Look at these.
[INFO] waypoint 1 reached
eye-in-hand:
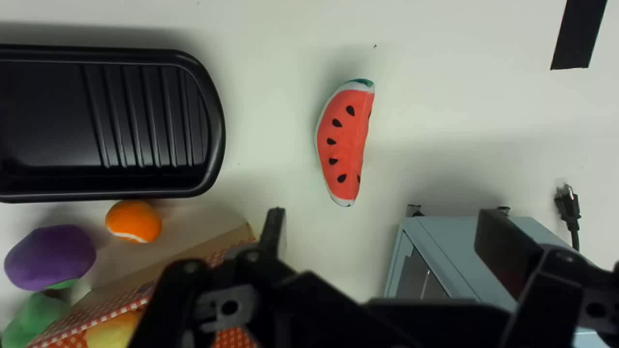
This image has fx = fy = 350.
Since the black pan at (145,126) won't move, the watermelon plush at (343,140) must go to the left in the image to meet it.
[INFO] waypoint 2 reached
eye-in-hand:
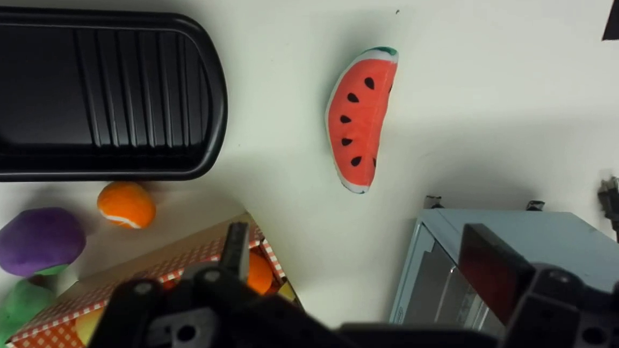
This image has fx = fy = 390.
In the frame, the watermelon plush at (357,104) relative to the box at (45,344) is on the right.
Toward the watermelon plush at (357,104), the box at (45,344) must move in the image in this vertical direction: up.
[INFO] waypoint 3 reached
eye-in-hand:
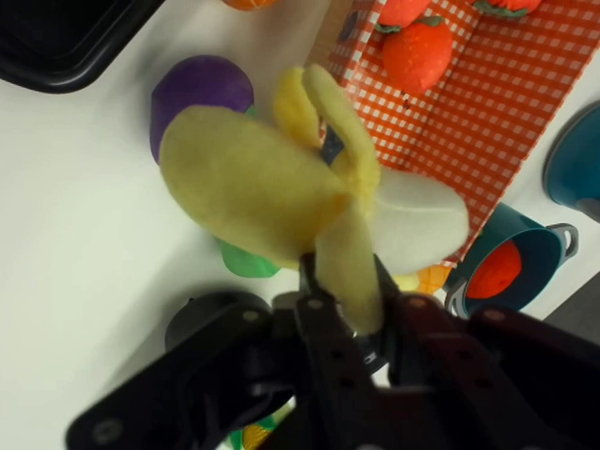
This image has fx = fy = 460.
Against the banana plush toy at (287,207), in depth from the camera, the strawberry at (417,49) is farther.
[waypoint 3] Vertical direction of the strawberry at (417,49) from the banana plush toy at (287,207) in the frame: up
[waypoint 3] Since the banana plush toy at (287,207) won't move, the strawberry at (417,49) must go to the left in the image to meet it.
